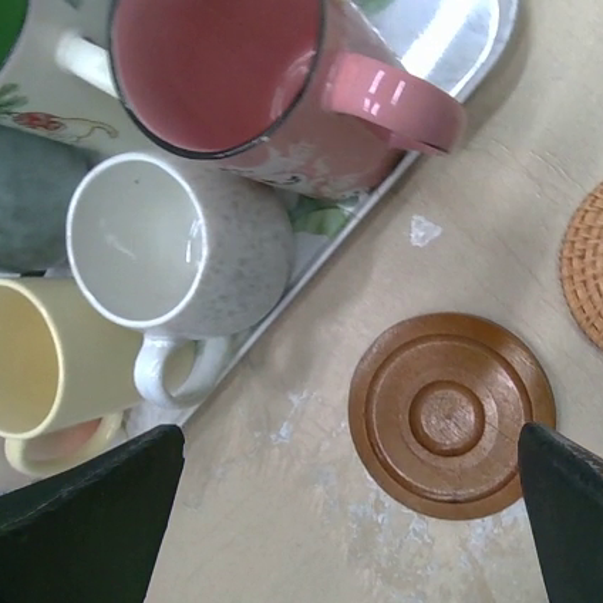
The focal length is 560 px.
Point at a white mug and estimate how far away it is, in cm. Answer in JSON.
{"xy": [181, 245], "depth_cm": 31.8}
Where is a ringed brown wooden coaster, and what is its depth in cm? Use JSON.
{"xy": [447, 387], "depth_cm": 28.9}
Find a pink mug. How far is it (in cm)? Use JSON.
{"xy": [196, 88], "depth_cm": 23.2}
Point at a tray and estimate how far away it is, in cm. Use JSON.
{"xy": [450, 43], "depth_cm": 27.5}
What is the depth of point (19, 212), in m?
0.301
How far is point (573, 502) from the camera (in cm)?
11.0
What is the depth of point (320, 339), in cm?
32.1
